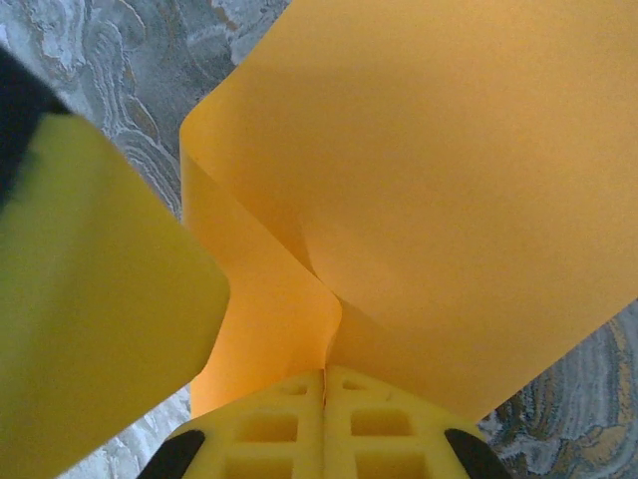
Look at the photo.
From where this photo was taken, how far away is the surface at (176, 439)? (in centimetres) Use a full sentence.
The camera sees the surface at (176, 439) at a depth of 6.2 cm.
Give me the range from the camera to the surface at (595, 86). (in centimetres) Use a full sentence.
In camera coordinates, the surface at (595, 86) has a depth of 7.5 cm.
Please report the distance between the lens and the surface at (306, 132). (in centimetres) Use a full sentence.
The range from the camera to the surface at (306, 132) is 9.4 cm.
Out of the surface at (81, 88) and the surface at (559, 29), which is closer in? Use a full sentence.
In the comparison between the surface at (81, 88) and the surface at (559, 29), the closer to the camera is the surface at (559, 29).
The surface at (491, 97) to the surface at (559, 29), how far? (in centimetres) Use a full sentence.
The distance of the surface at (491, 97) from the surface at (559, 29) is about 1.7 cm.
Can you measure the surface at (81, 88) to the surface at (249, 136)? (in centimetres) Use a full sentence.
A straight line from the surface at (81, 88) to the surface at (249, 136) would be 6.0 cm long.
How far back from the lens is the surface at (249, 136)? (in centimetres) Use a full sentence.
The surface at (249, 136) appears at a camera distance of 9.9 cm.
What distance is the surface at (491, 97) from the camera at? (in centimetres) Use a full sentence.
From the viewpoint of this photo, the surface at (491, 97) is 8.1 cm away.
